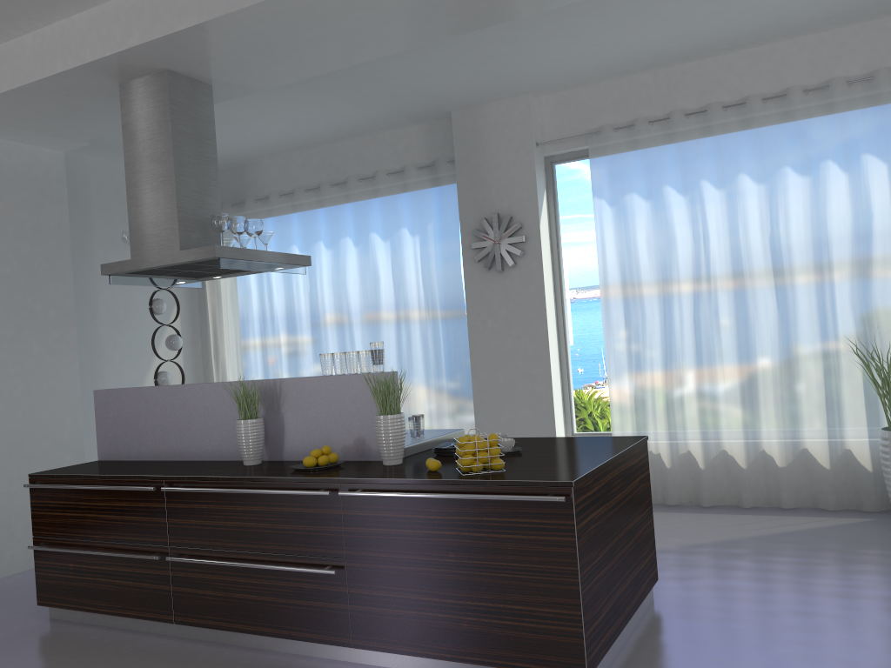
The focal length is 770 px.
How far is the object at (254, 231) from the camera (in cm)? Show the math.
Edges: (255, 218), (255, 249)
Actual span ≈ 20.1 cm
Apparent span = 249 - 218 = 31 px
Distance = focal length × actual span / apparent span = 770 × 20.1 / 31 = 499.3 cm
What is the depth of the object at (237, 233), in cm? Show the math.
Edges: (239, 215), (239, 246)
Actual span ≈ 19.8 cm
Apparent span = 246 - 215 = 31 px
Distance = focal length × actual span / apparent span = 770 × 19.8 / 31 = 491.8 cm
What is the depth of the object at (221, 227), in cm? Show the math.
Edges: (219, 214), (222, 245)
Actual span ≈ 19.5 cm
Apparent span = √((222 - 219)² + (245 - 214)²) = 31 px
Distance = focal length × actual span / apparent span = 770 × 19.5 / 31 = 484.4 cm
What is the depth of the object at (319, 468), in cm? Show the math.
Edges: (290, 468), (342, 466)
Actual span ≈ 25.7 cm
Apparent span = √((342 - 290)² + (468 - 466)²) = 52 px
Distance = focal length × actual span / apparent span = 770 × 25.7 / 52 = 380.6 cm
